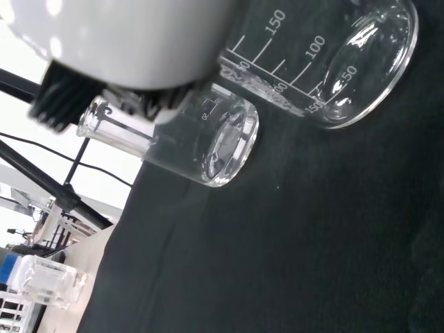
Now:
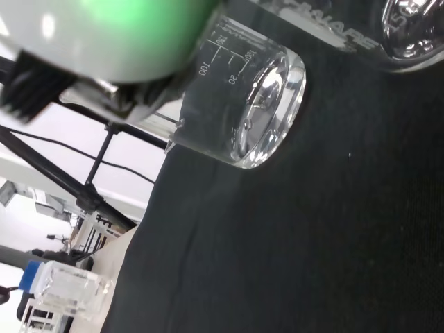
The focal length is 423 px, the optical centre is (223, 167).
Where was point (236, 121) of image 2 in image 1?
[206, 149]
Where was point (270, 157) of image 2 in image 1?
[230, 180]
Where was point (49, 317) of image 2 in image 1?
[20, 309]
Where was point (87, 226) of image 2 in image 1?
[51, 221]
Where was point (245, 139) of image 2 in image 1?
[213, 165]
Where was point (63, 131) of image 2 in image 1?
[41, 133]
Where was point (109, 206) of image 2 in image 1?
[86, 205]
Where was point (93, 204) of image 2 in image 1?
[71, 203]
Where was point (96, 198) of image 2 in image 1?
[73, 197]
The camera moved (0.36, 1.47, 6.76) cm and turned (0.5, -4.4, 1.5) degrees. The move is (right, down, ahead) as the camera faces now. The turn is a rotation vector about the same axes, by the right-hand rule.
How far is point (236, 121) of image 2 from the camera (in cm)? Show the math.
Match in image 1: (206, 149)
Lens distortion: small
Corrected for the turn = (206, 149) rotated by (-0.5, 4.4, -1.5) degrees = (238, 153)
Parallax in y = 153 - 121 = 32 px
Pixels from centre = 153 - 167 = -14 px
Depth = (focal length × move down - pixels from centre × move ahead) / parallax = (423 × 1.47 - (-14) × 6.76) / 32 = (621.81 - (-94.64)) / 32 = 716.45 / 32 = 22.4 cm
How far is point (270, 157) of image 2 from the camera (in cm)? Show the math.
Match in image 1: (230, 180)
Lens distortion: small
Corrected for the turn = (230, 180) rotated by (-0.5, 4.4, -1.5) degrees = (263, 183)
Parallax in y = 183 - 157 = 26 px
Pixels from centre = 183 - 167 = 16 px
Depth = (focal length × move down - pixels from centre × move ahead) / parallax = (423 × 1.47 - 16 × 6.76) / 26 = (621.81 - 108.16) / 26 = 513.65 / 26 = 19.8 cm
